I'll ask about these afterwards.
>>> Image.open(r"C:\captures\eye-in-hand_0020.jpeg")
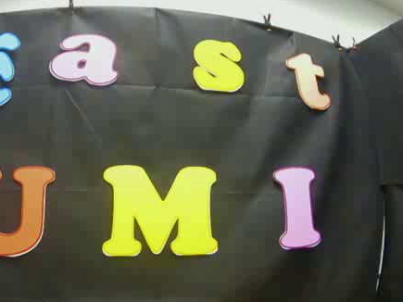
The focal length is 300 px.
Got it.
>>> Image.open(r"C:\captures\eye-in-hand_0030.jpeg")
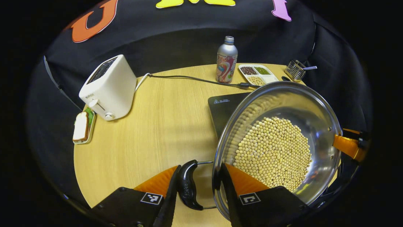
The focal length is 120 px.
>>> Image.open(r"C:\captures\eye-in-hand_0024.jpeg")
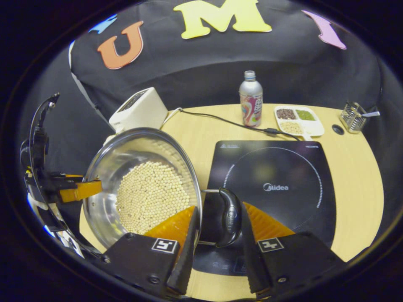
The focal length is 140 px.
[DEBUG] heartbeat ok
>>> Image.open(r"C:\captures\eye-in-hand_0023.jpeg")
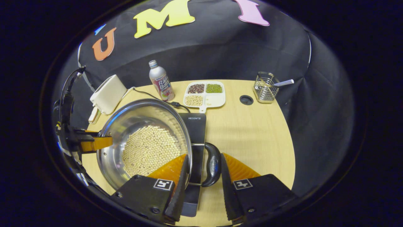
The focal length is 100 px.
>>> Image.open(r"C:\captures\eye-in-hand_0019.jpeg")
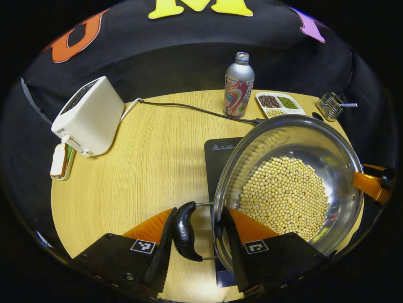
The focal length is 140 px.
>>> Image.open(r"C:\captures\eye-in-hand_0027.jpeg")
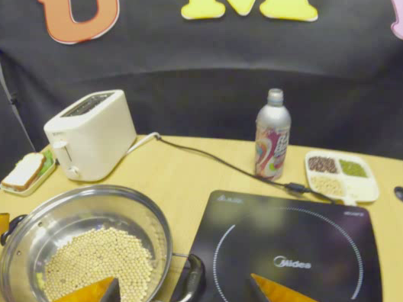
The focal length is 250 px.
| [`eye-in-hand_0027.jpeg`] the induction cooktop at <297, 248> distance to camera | 284 mm |
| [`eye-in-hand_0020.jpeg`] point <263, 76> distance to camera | 1024 mm |
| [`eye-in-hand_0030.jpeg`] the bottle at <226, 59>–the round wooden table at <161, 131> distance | 249 mm |
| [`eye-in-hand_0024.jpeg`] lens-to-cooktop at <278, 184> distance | 217 mm |
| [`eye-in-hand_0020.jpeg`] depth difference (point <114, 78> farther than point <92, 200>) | 118 mm |
